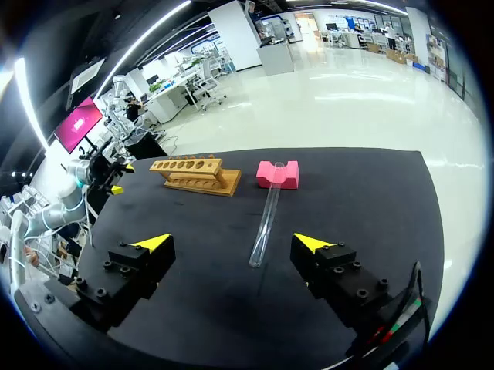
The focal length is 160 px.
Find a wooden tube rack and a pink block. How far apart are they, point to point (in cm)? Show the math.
Wooden tube rack: pixel (186, 169), depth ≈ 34.2 cm
Pink block: pixel (287, 177), depth ≈ 29.0 cm
Gap in the image plane ≈ 20.2 cm
Depth gap = 34.2 - 29.0 = 5.2 cm
Straight-line distance = √(gap in the image plane² + depth gap²) = √(20.2² + 5.2²) = 20.9 cm
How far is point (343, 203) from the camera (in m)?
0.250
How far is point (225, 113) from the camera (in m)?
2.582
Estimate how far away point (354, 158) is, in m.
0.294
